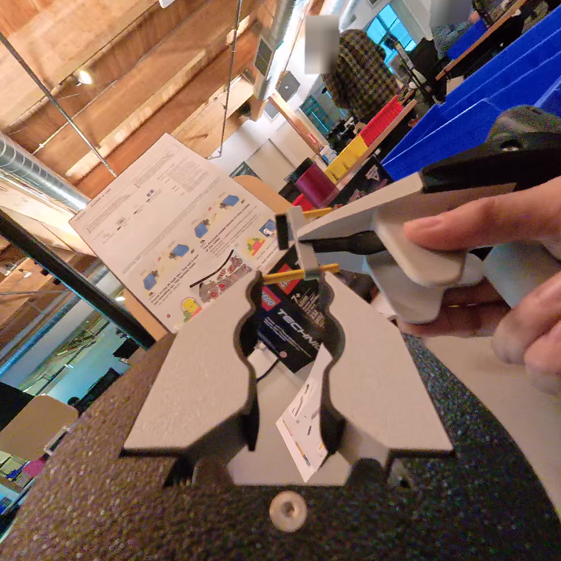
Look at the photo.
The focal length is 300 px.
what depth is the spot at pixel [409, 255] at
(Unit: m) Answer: 0.132 metres
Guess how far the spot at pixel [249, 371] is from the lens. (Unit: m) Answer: 0.080 metres
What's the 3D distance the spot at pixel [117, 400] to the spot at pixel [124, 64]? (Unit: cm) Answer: 505.5 centimetres
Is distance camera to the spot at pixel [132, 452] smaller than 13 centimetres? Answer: yes
